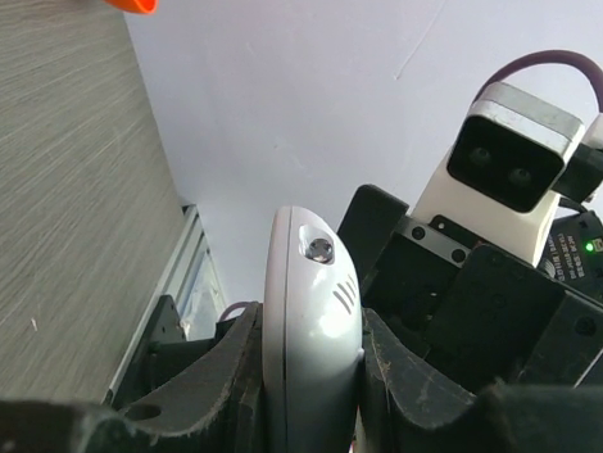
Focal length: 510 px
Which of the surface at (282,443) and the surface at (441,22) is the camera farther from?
the surface at (441,22)
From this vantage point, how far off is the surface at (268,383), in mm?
about 91 mm
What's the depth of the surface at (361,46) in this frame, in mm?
about 630 mm
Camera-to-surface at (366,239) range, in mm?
about 208 mm
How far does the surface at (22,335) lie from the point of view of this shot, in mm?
about 308 mm
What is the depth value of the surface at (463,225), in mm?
about 222 mm
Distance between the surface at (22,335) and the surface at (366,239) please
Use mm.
about 229 mm
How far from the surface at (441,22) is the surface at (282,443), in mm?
about 625 mm
